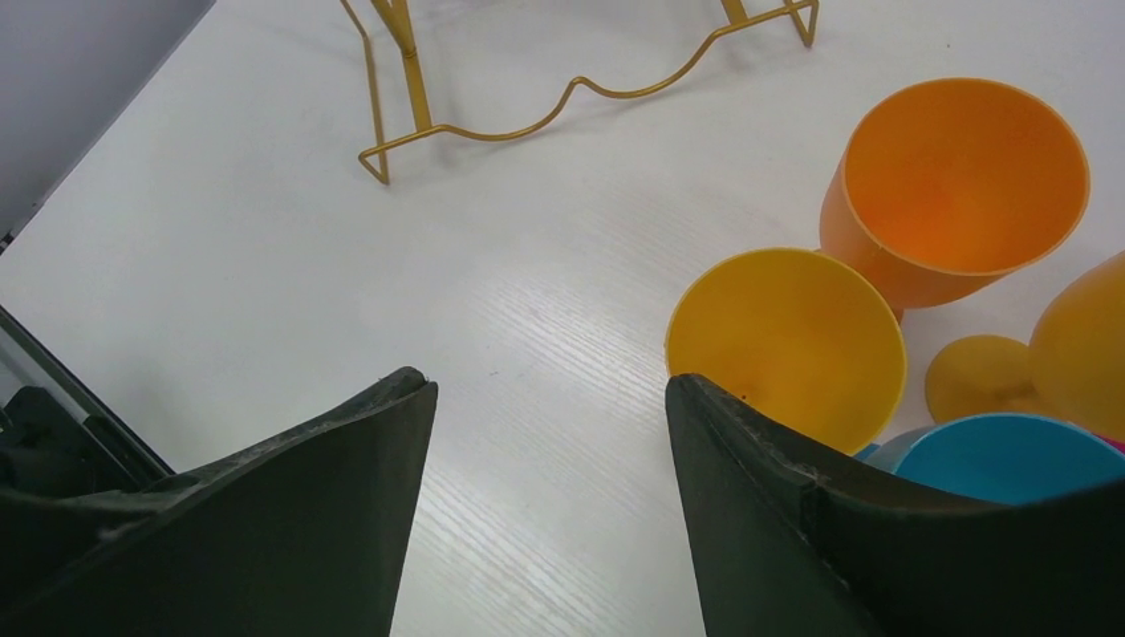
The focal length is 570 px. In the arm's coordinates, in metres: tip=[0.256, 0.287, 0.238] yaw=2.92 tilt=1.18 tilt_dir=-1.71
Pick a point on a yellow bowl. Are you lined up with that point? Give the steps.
Yellow bowl: pixel (783, 328)
Where the gripper would land if lowered straight down: (623, 449)
Error right in the picture ≈ 0.081 m
Error up in the picture ≈ 0.042 m
Picture right, in the arm's axes = (cos(yaw), sin(yaw)) = (cos(2.92), sin(2.92)) = (-0.976, 0.220)
Picture up, in the arm's axes = (-sin(yaw), cos(yaw)) = (-0.220, -0.976)
Move = error right × picture right + error up × picture up = 0.081 × (-0.976, 0.220) + 0.042 × (-0.220, -0.976) = (-0.088, -0.023) m
New position = tip + move = (0.256, 0.287) + (-0.088, -0.023) = (0.168, 0.264) m
Length of the move = √((-0.088)² + (-0.023)²) = 0.091 m
Lined up (within 0.02 m)? 0.091 ≥ 0.02, so no
